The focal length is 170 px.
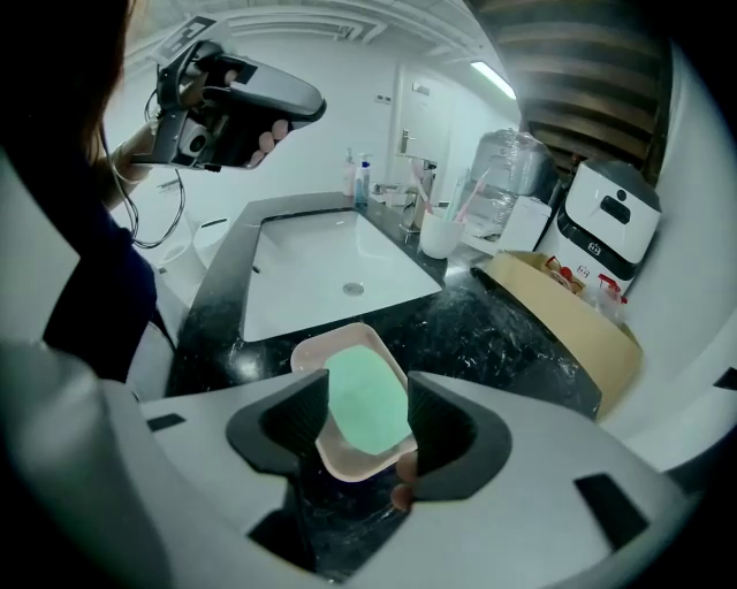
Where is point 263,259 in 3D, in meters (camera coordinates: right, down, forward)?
(-0.247, -0.068, 0.372)

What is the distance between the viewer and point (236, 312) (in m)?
0.196

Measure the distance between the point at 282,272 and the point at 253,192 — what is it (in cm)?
200.5

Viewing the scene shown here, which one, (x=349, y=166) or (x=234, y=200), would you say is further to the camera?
(x=234, y=200)

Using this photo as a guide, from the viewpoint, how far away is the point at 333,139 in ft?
5.399

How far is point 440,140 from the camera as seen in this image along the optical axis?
6.765 ft

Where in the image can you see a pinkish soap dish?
(342, 465)

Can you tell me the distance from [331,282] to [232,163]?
0.341 metres

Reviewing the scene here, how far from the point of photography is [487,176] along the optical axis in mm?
949

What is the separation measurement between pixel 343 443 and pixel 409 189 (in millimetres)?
425

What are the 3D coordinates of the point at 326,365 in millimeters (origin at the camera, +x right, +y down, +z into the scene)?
(-37, 69, 146)

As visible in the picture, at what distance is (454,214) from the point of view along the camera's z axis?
300 millimetres

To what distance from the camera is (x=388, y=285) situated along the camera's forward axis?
40.3 centimetres

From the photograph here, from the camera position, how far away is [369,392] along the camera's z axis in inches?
5.01

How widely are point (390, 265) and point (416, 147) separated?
263.3 cm

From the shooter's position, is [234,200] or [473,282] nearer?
[473,282]

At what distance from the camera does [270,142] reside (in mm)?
121

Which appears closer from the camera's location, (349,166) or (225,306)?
(225,306)
